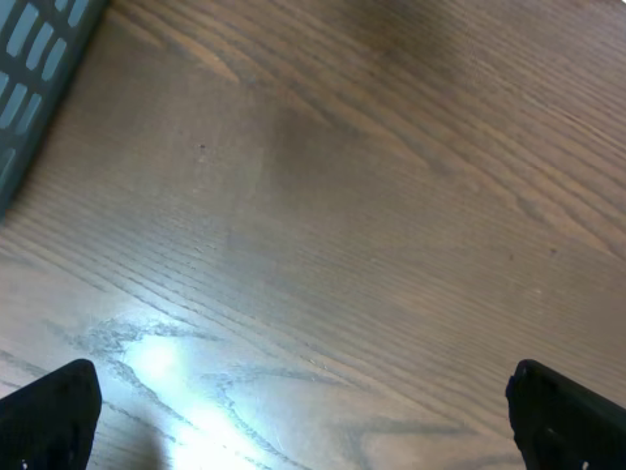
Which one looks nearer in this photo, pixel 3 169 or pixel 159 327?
pixel 3 169

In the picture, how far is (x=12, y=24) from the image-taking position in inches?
7.54

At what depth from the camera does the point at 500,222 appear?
0.35 m

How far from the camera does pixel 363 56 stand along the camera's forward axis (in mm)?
328

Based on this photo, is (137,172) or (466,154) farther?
(466,154)

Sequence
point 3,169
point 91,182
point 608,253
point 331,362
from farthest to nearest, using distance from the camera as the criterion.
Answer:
point 608,253, point 331,362, point 91,182, point 3,169

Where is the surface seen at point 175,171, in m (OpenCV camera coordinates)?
(-0.102, -0.047, 0.310)

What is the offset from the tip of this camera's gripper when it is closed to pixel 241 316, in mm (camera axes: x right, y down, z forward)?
(-51, 28, 226)

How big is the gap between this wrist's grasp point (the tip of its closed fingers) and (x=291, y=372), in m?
0.25

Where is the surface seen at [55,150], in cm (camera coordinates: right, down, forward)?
(-18.5, -6.0, 29.5)

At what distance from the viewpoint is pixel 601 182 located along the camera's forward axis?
1.196 ft

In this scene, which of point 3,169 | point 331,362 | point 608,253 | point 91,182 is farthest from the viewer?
point 608,253

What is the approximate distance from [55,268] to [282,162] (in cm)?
18.3

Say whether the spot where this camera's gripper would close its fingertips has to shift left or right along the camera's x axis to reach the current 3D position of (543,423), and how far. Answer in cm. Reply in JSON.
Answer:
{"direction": "right", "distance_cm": 4.9}

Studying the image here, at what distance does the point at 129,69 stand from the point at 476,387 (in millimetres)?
368

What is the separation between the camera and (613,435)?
6.6cm

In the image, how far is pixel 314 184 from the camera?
1.071 feet

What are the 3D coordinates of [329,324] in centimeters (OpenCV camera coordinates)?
(1.2, 7.0, 33.2)

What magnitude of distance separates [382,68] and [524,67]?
12.1 cm

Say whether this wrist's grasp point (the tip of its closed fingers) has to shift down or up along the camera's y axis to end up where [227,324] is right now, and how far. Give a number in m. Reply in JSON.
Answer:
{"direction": "down", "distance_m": 0.034}

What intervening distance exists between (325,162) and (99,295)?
7.67 inches

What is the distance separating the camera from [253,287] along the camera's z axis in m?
0.32

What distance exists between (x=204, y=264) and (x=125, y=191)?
78mm

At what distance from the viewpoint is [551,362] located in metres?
0.36

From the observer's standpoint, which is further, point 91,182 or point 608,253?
point 608,253

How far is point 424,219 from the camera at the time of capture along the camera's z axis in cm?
34.1

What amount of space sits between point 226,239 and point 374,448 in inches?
8.12
